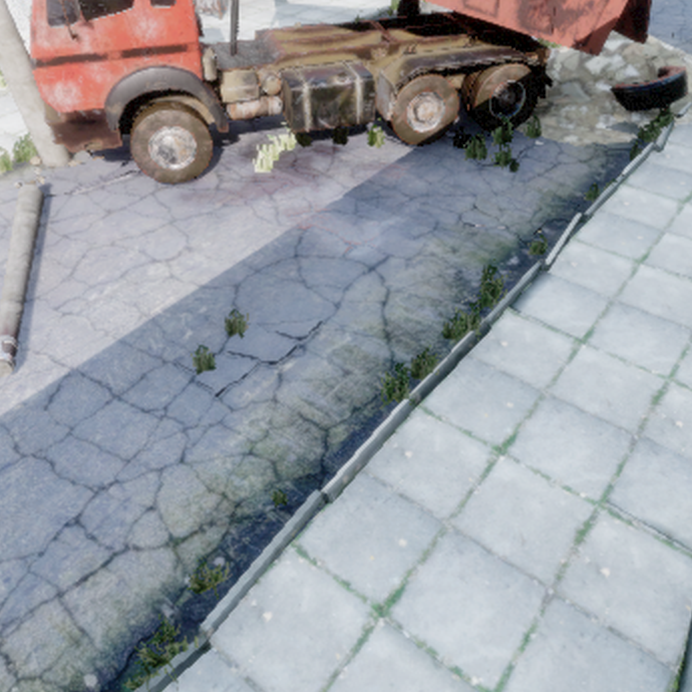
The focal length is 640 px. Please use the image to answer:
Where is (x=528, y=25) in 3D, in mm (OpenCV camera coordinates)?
(3017, -5325, 10169)

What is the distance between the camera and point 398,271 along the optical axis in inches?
341

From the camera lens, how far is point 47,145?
10818mm

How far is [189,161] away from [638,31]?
8244 mm

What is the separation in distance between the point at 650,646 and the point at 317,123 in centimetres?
835

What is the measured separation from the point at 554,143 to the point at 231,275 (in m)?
6.58

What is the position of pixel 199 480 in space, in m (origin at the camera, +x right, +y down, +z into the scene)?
(-1.40, 1.26, 6.31)

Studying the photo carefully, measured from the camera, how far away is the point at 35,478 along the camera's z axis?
20.9 feet

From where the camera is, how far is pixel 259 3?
61.2 ft

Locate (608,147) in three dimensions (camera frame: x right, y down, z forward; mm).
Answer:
(4641, -3536, 11007)

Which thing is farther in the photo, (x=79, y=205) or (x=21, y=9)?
(x=21, y=9)

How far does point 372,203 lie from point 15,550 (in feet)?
21.9

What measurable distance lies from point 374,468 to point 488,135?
7.76m

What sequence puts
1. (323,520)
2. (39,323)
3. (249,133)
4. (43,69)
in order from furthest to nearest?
(249,133) > (43,69) > (39,323) > (323,520)

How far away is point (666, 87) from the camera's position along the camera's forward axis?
37.5ft

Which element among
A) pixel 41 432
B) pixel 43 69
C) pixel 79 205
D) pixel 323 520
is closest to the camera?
pixel 323 520

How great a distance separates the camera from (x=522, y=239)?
9051 millimetres

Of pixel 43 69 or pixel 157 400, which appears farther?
pixel 43 69

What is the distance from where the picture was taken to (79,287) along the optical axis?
858 cm

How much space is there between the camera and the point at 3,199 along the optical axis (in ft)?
33.9

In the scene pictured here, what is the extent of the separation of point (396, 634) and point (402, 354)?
3167 millimetres

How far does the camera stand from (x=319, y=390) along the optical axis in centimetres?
712

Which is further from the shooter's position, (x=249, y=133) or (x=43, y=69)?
(x=249, y=133)
